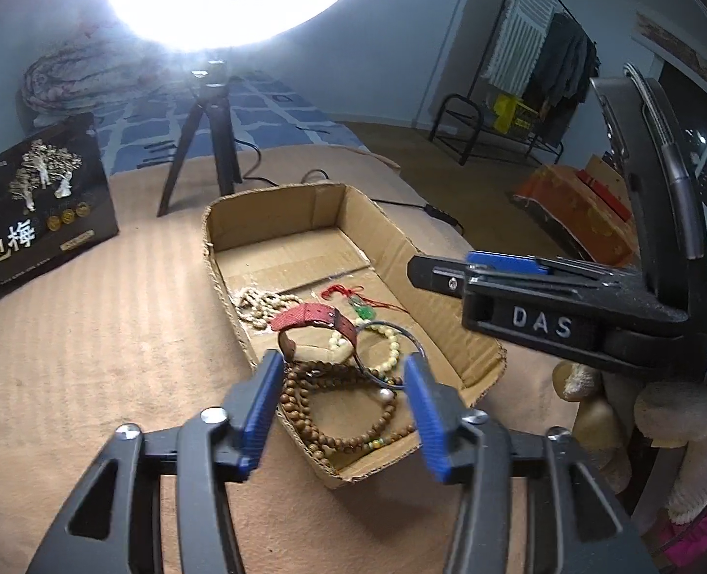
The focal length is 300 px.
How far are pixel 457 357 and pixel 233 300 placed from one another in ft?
0.704

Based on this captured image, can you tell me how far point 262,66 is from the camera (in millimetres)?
1199

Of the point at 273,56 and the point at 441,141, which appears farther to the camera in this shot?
the point at 441,141

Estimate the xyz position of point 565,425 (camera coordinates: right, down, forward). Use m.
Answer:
(0.248, 0.161, 0.260)

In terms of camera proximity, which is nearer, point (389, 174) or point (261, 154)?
point (261, 154)

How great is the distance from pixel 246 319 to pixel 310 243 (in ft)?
0.411

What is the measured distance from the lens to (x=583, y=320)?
72 mm

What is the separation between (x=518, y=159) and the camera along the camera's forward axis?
2255 millimetres

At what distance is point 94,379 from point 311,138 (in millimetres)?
592

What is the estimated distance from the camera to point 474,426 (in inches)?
2.93

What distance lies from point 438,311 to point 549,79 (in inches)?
88.01

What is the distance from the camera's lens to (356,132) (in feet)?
5.268

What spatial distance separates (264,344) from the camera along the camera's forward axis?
0.245 metres

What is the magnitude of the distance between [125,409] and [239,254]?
0.195m

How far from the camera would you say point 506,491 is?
0.163 ft

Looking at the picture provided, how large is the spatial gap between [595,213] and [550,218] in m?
0.280

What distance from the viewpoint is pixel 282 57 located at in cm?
120.6

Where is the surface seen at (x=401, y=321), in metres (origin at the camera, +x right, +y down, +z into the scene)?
(0.048, 0.035, 0.297)

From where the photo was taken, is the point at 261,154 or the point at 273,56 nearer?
the point at 261,154

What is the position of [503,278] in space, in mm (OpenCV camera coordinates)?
(53, -3, 98)

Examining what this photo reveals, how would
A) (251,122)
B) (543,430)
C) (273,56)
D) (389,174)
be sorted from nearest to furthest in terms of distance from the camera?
(543,430) < (389,174) < (251,122) < (273,56)

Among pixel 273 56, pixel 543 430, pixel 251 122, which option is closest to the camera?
pixel 543 430

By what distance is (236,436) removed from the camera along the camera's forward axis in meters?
0.070
